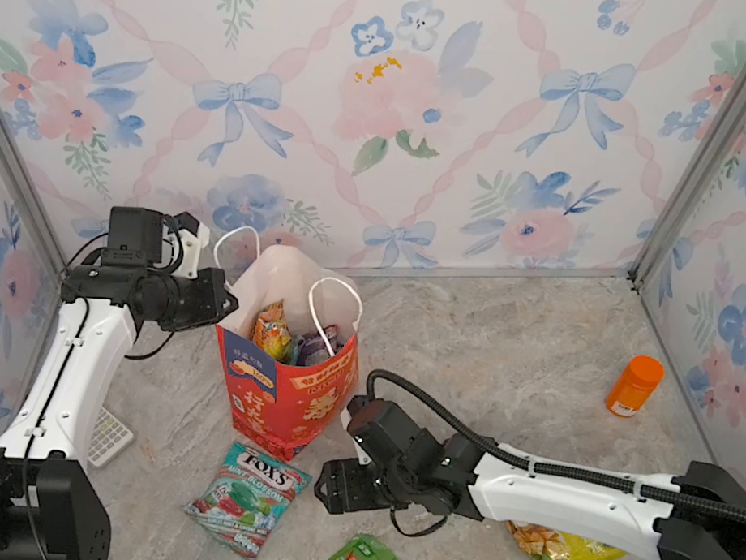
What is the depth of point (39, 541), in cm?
48.3
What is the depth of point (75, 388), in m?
0.517
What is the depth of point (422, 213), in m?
1.165
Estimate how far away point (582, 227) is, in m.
1.192
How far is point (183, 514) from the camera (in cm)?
90.1
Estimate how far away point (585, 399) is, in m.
1.047
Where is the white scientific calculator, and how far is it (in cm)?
(109, 437), 97.9 cm
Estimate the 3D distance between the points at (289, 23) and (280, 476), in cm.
68.1
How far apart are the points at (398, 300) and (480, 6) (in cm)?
51.9
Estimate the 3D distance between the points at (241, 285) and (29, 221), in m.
0.514
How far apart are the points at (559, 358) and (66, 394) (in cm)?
88.2
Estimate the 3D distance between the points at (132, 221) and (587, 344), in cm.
85.4
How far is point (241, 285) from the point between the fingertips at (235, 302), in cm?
2.7
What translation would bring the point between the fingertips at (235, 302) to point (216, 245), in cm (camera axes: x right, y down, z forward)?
-1.7, -7.1, -6.1
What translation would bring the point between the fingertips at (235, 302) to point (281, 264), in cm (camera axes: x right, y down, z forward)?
6.3, -6.0, 4.9
